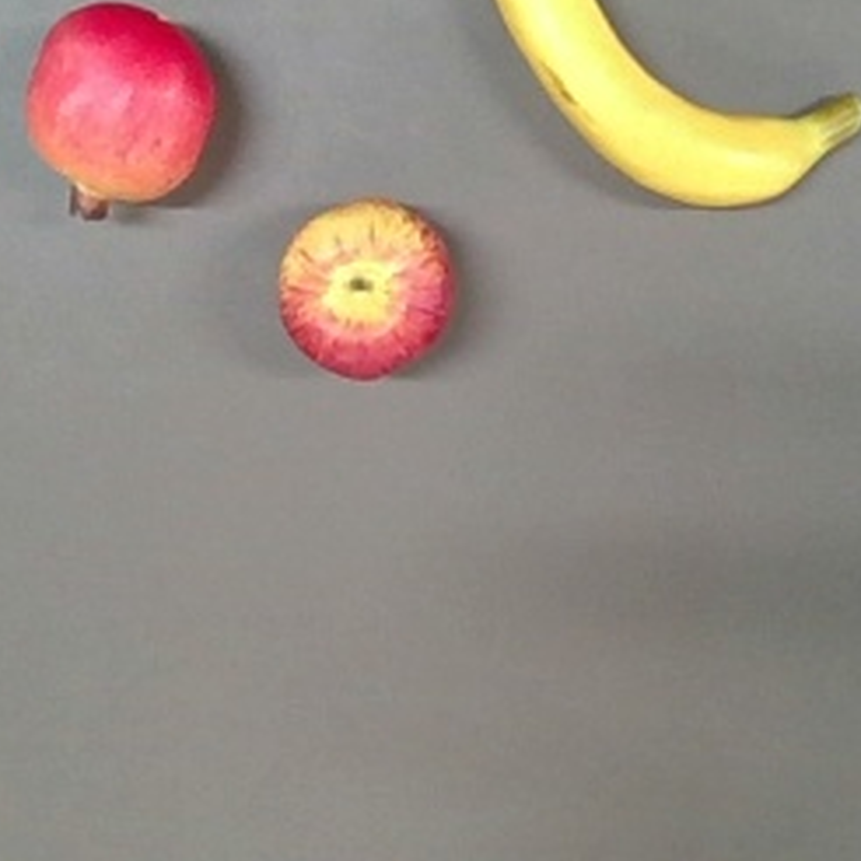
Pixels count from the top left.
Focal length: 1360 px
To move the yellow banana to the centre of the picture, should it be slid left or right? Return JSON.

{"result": "left"}

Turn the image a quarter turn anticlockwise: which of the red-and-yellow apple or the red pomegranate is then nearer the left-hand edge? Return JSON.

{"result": "the red pomegranate"}

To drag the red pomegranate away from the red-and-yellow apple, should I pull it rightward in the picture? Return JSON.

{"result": "no"}

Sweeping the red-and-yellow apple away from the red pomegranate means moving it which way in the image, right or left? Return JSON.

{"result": "right"}

